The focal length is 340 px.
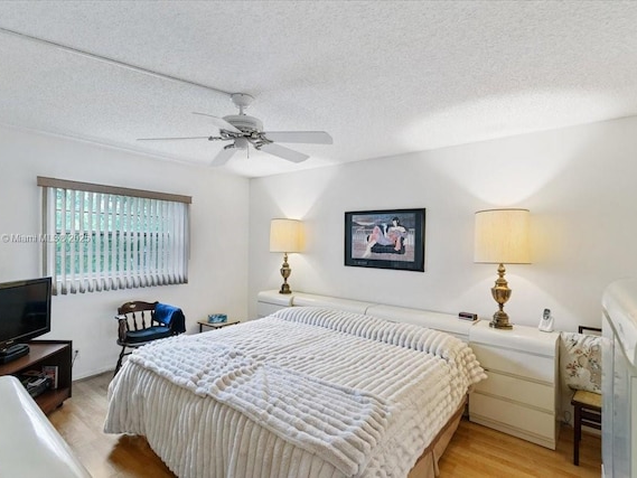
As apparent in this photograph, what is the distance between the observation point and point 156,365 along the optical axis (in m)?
2.11

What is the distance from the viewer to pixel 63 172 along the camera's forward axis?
3.12 meters

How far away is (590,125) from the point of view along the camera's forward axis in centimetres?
265

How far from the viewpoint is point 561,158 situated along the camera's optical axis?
2.76 metres

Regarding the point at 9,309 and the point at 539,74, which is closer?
the point at 539,74

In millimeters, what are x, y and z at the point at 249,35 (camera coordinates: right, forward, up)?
(-326, 1565, 950)

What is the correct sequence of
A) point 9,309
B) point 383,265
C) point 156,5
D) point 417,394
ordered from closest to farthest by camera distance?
point 156,5 → point 417,394 → point 9,309 → point 383,265

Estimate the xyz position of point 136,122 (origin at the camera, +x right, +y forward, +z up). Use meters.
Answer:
(-1.48, 2.68, 0.94)

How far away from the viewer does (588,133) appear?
8.72ft

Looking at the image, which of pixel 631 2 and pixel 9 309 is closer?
pixel 631 2

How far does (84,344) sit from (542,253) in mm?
4280

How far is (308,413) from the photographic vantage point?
5.21 ft

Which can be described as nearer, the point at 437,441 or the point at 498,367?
the point at 437,441

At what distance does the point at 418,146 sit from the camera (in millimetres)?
3288

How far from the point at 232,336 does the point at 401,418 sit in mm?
1571

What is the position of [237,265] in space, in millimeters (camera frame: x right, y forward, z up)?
(-1171, 4840, -388)

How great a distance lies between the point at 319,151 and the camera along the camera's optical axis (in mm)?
3530

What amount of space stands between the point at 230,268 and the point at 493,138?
138 inches

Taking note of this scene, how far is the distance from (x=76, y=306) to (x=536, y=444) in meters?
4.07

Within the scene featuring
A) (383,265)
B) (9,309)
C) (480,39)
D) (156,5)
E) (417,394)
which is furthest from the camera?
(383,265)

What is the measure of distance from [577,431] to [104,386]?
12.4ft

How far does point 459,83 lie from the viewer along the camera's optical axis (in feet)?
6.68

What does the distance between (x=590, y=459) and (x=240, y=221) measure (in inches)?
168
